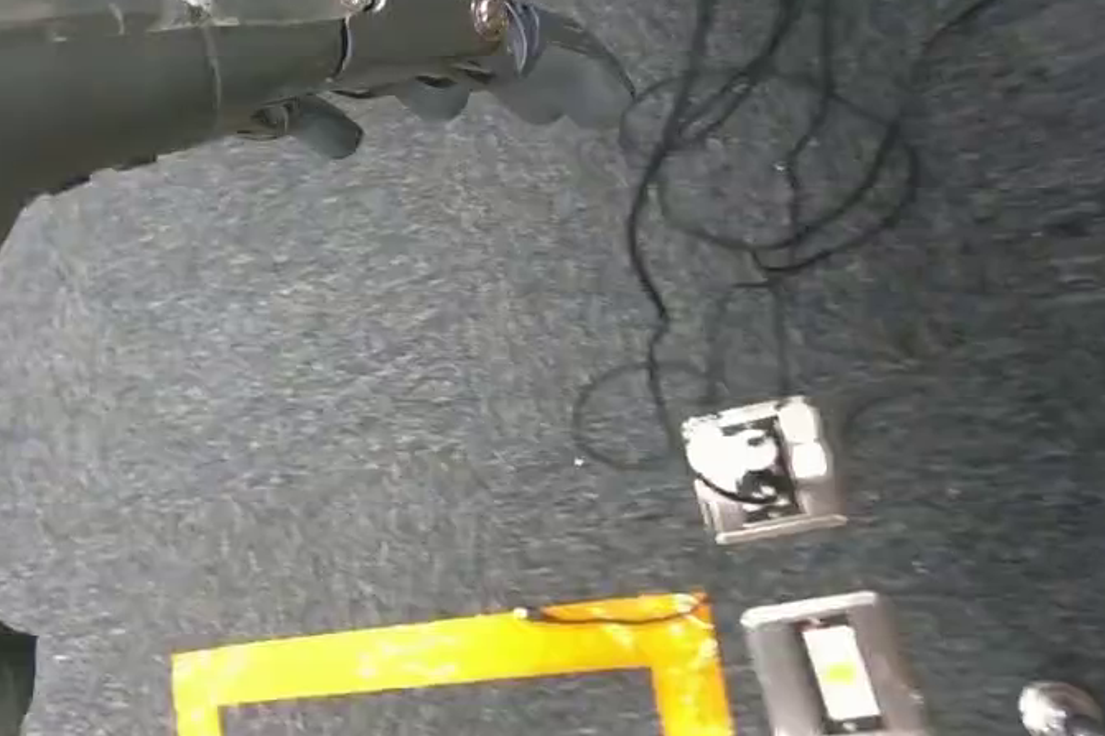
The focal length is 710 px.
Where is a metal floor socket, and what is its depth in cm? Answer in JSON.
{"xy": [842, 695], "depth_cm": 55.5}
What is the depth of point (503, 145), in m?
0.77
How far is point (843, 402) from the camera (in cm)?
60.1
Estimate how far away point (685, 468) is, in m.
0.64
